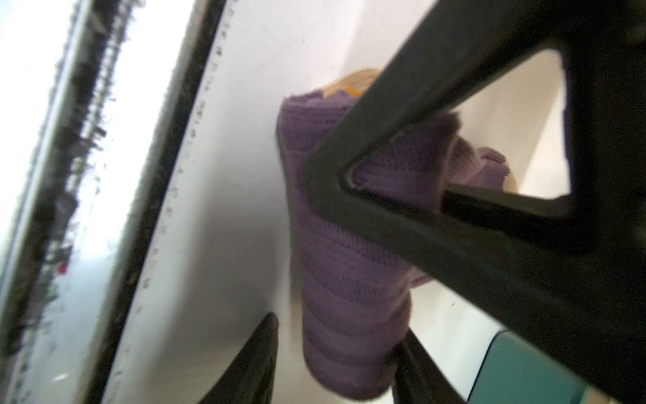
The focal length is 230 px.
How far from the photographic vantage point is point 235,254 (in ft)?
0.26

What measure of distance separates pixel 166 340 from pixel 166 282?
20 millimetres

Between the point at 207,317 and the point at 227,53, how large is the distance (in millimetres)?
82

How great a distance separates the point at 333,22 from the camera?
3.15 inches

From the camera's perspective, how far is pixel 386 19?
0.300 ft

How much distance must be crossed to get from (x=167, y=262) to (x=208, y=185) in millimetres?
25

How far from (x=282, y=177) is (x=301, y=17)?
0.163 ft

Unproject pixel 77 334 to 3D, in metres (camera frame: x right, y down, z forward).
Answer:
(-0.068, 0.035, 0.061)

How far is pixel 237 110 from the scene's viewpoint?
7.0 cm

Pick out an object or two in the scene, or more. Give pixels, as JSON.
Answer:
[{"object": "purple sock", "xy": [349, 279]}]

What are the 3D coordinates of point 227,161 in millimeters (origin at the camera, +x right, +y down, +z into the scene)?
(-33, -11, 72)

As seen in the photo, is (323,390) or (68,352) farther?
(323,390)

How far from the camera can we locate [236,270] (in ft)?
0.27

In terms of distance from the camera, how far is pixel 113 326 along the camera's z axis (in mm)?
66

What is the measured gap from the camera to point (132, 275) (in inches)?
2.61

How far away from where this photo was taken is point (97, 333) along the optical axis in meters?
0.06

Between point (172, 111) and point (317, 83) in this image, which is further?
point (317, 83)

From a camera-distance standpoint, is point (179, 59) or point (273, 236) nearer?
point (179, 59)
